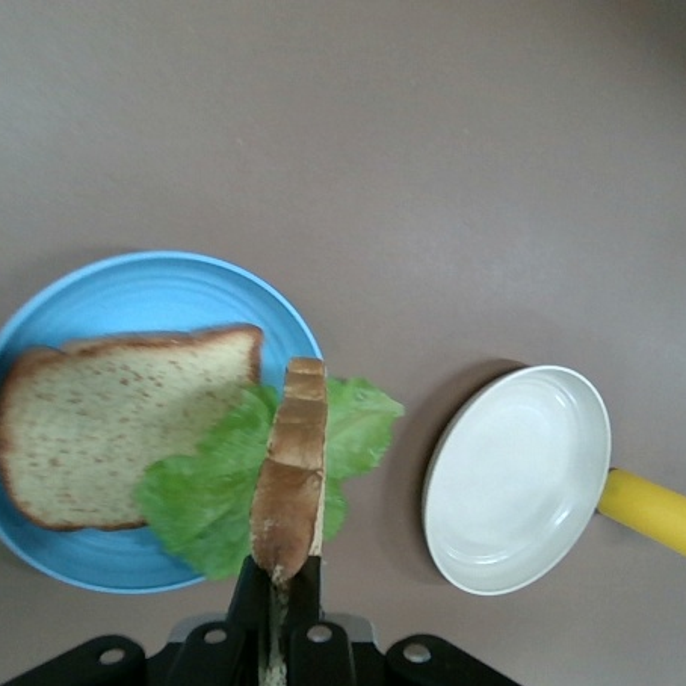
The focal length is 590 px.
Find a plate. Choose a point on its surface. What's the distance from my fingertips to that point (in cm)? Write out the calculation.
Where the fingertips would meet: pixel (280, 590), depth ≈ 16.4 cm
Plate: pixel (519, 464), depth ≈ 50.2 cm
Forward = object depth − fingertip depth = 50.2 − 16.4 = 33.8 cm
Right of the fingertips ≈ 18.3 cm
Down from the fingertips ≈ 2.0 cm
Distance = √(forward² + right² + down²) = √(33.8² + 18.3² + 2.0²) = 38.5 cm
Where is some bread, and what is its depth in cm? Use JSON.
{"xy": [95, 408], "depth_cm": 31.0}
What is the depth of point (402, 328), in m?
0.417
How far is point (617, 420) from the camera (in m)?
0.557
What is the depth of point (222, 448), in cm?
33.7
